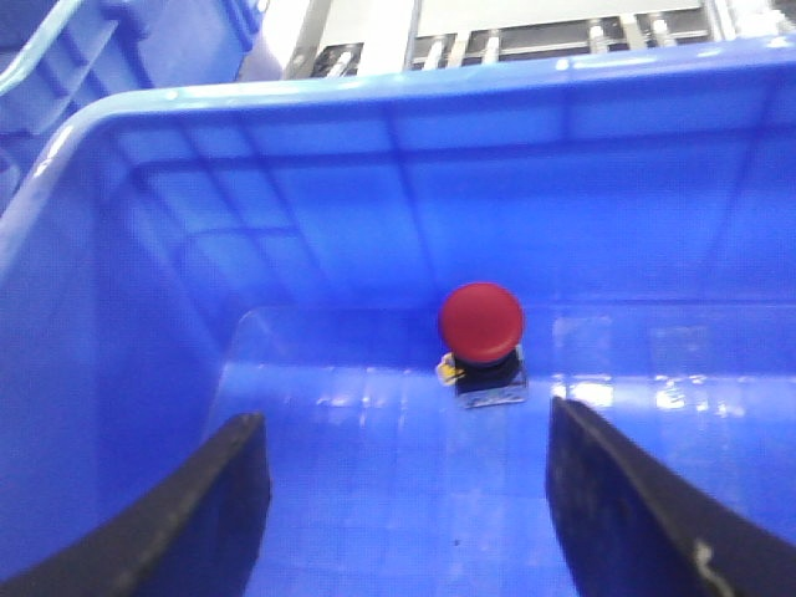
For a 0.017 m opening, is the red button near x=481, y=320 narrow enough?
no
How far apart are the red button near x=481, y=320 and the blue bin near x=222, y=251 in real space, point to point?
About 0.153 m, straight-line.
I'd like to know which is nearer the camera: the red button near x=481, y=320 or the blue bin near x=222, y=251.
The red button is nearer the lens.
